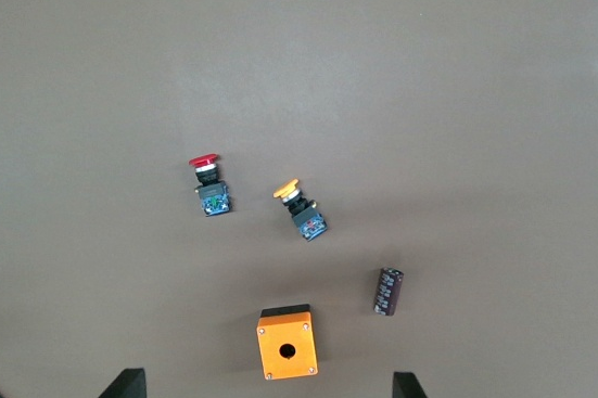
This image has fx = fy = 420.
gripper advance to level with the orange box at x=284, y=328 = 0.374 m.
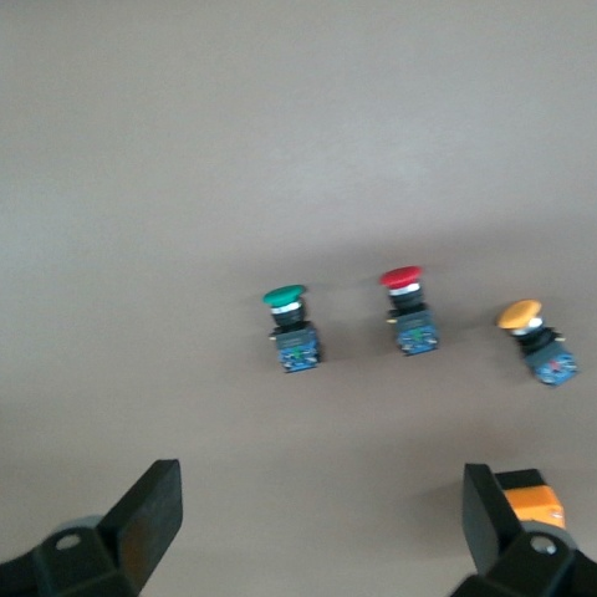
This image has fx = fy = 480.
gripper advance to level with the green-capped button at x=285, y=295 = 0.292 m.
